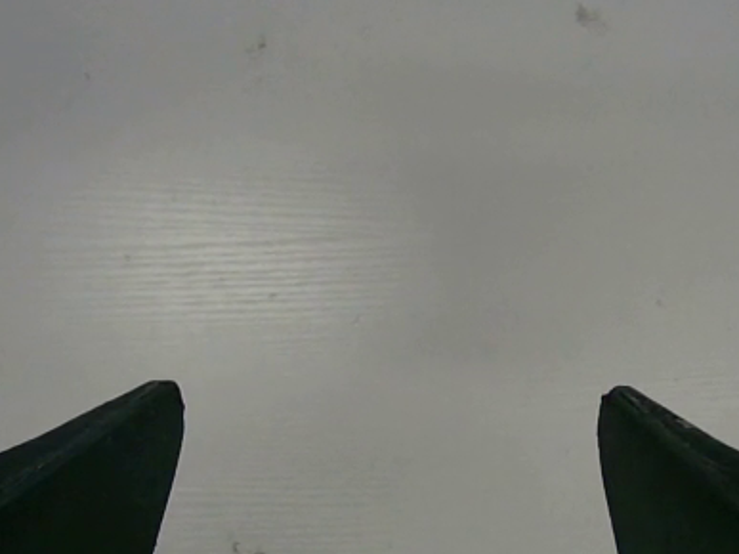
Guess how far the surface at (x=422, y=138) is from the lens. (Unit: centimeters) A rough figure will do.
42 cm

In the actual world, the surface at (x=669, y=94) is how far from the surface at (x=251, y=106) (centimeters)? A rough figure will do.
24 cm

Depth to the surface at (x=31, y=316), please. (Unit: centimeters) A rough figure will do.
38 cm

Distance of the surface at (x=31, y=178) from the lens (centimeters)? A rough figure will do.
40 cm

